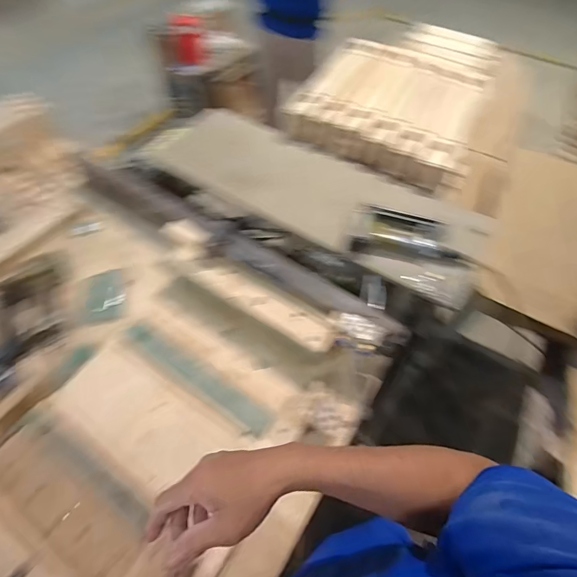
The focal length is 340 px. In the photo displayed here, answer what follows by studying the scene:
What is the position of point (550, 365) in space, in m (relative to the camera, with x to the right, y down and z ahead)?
(0.650, 0.189, 0.848)

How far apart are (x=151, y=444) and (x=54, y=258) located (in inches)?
20.12

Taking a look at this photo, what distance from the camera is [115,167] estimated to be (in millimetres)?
907

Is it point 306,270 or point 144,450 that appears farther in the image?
point 306,270

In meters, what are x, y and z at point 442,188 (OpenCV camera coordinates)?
(0.518, -0.336, 1.119)

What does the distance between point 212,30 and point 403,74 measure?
55.42 inches

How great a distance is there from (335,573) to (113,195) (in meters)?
0.943

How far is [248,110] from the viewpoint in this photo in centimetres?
204.2

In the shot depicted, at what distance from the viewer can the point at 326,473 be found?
1.185 feet

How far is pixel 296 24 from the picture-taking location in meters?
1.447

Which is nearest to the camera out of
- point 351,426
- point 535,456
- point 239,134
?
point 351,426

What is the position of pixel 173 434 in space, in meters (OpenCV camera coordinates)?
(-0.204, 0.258, 0.640)

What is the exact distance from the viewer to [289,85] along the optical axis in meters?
1.655

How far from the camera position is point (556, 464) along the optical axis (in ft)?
2.255

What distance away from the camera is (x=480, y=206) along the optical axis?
1076mm

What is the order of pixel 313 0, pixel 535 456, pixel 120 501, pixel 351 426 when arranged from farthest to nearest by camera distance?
1. pixel 313 0
2. pixel 535 456
3. pixel 351 426
4. pixel 120 501

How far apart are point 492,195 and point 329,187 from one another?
604 millimetres

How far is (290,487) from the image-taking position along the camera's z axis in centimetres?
35.7

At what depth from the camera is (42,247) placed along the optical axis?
2.783 ft

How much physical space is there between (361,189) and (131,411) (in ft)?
2.280

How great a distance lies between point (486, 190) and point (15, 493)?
1.322 meters

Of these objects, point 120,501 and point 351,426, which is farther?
point 351,426

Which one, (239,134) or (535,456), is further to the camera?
(239,134)
